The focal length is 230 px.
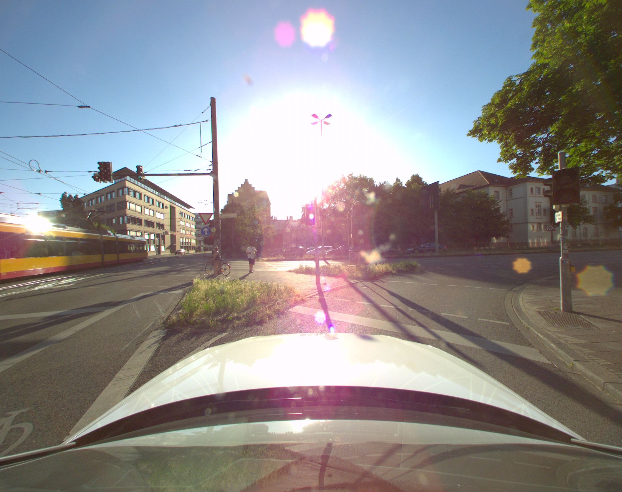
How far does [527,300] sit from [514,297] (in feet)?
1.69

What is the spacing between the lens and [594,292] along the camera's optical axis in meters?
6.55

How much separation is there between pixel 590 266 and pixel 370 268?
13.3 metres

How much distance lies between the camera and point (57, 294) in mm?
8161

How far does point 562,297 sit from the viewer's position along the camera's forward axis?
20.8 ft

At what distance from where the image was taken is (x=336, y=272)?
11772mm

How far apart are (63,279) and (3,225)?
3.43 meters

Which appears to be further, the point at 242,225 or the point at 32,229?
the point at 242,225

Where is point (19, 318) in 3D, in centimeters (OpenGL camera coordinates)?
(-667, -164, -524)

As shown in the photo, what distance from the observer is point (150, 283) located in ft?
35.2

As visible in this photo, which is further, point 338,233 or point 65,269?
point 338,233

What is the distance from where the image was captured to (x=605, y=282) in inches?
310

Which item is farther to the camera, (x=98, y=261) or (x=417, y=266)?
(x=98, y=261)

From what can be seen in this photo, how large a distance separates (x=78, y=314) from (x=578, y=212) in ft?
210

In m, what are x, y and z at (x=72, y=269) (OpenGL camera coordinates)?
(-17.16, -1.73, -16.45)

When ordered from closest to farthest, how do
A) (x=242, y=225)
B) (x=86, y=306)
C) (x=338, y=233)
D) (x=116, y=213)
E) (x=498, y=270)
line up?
(x=86, y=306), (x=498, y=270), (x=338, y=233), (x=242, y=225), (x=116, y=213)

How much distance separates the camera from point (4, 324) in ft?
16.2

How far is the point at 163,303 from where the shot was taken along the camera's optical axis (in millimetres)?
6705

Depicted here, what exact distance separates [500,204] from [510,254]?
3115cm

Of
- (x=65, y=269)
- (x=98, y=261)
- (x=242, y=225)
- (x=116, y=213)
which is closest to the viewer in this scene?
(x=65, y=269)

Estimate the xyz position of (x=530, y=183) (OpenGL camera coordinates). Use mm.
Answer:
(40795, 11489, -44176)

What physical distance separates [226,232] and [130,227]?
3227 cm

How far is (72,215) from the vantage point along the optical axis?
53360 mm
